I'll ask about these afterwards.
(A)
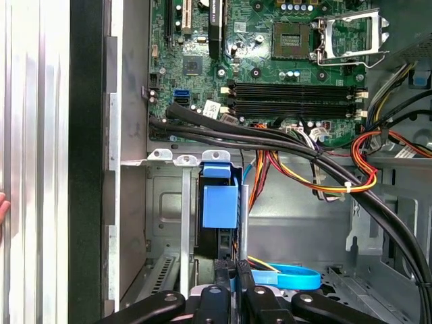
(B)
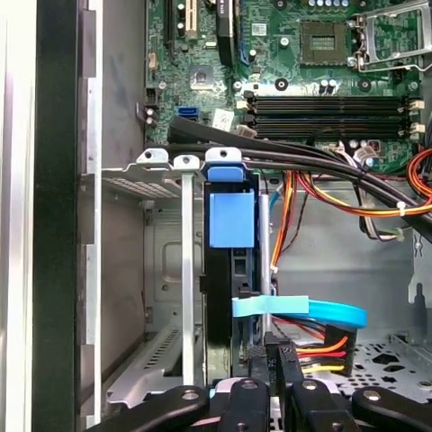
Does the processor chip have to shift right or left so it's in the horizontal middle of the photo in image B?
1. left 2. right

1.

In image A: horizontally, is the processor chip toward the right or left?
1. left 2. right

2.

